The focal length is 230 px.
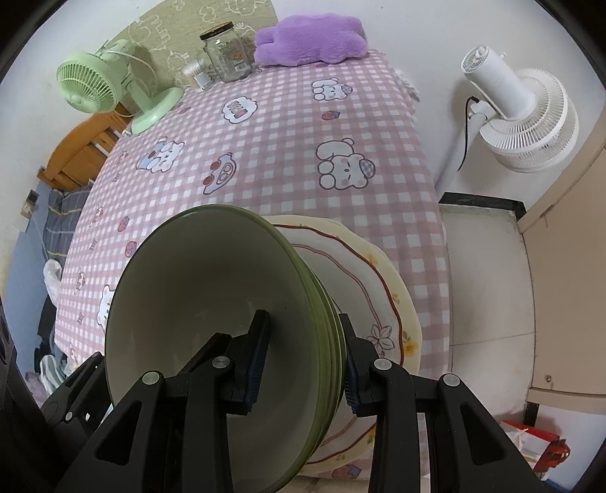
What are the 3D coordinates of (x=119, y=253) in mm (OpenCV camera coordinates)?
(-282, -11, 283)

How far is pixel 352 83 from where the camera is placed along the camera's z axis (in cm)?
29.3

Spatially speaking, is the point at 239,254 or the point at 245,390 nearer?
the point at 245,390

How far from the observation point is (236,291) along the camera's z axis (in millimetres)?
121

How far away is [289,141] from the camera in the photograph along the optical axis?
10.66 inches

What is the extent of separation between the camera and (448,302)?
0.17m

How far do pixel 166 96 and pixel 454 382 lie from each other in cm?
70.8

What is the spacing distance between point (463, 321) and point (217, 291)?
98.7 cm

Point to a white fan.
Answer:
[523, 110]

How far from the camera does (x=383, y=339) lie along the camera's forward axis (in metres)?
0.13

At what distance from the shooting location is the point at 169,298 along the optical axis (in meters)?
0.12

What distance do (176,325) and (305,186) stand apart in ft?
0.61

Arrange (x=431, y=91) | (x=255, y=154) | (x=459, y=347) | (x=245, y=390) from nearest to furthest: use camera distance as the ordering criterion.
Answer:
(x=245, y=390), (x=255, y=154), (x=431, y=91), (x=459, y=347)

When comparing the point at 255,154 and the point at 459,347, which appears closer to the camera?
the point at 255,154

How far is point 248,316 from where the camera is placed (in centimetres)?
12.2

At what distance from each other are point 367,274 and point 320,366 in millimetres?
93

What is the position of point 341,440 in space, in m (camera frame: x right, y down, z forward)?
(0.026, 0.115, 0.114)

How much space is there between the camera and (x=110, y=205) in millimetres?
339
